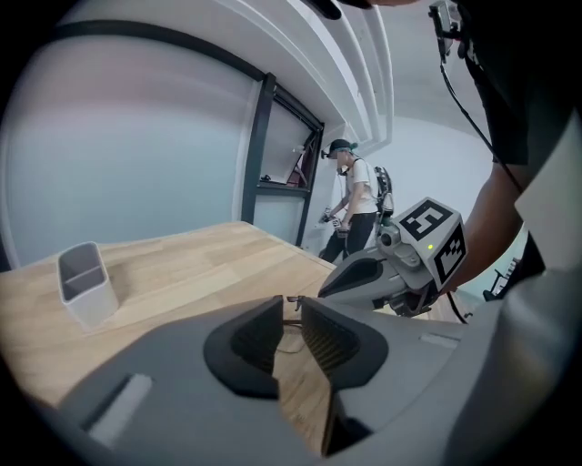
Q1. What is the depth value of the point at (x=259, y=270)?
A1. Approx. 33.6 centimeters

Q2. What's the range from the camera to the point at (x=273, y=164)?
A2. Approx. 147.9 centimeters

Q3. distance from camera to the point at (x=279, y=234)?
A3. Approx. 167.4 centimeters

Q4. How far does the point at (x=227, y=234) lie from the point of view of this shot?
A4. Approx. 50.8 centimeters

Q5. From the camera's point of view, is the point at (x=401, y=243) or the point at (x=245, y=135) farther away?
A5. The point at (x=245, y=135)

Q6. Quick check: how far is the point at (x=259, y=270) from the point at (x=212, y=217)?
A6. Approx. 79.5 centimeters

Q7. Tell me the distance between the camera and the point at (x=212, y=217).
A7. Approx. 92.6 centimeters

